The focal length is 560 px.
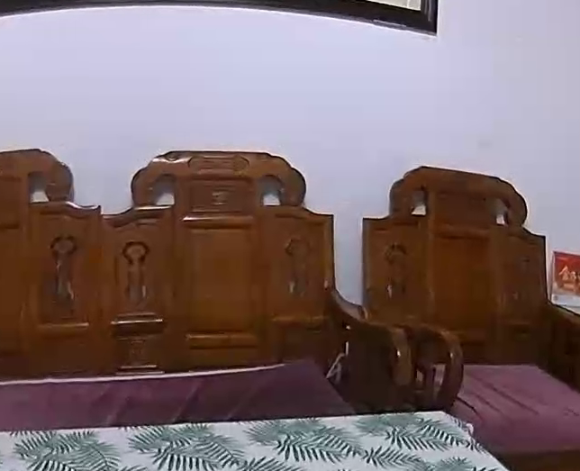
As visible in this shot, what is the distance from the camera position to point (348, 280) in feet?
5.94

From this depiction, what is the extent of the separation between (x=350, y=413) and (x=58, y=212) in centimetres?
103.6

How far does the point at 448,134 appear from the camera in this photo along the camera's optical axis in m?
1.86

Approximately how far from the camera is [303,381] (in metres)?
1.51

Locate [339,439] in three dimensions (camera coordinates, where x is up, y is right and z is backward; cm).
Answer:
(-36.2, 8.9, -93.7)

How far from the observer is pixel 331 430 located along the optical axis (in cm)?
97.6

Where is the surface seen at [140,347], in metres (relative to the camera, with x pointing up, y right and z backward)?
(-0.316, -0.443, -1.567)

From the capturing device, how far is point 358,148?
1.80m

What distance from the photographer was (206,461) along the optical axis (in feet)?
2.71

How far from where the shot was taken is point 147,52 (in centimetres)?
164.7

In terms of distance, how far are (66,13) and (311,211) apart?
3.362ft

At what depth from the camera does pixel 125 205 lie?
166.4 centimetres

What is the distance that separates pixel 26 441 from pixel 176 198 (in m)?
0.95

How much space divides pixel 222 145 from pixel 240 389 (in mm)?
753

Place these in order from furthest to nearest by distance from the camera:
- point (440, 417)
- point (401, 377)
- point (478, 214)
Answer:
point (478, 214)
point (401, 377)
point (440, 417)

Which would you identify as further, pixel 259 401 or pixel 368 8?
pixel 368 8

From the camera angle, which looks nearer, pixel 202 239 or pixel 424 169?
pixel 202 239

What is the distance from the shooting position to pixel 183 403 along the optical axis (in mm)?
1327

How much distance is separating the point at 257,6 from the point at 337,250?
85.1 cm

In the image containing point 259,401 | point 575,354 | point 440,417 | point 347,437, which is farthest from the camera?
point 575,354

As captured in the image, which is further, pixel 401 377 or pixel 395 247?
pixel 395 247

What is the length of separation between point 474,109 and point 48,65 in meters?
1.41

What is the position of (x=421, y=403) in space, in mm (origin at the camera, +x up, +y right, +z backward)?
(-388, 314, -1245)
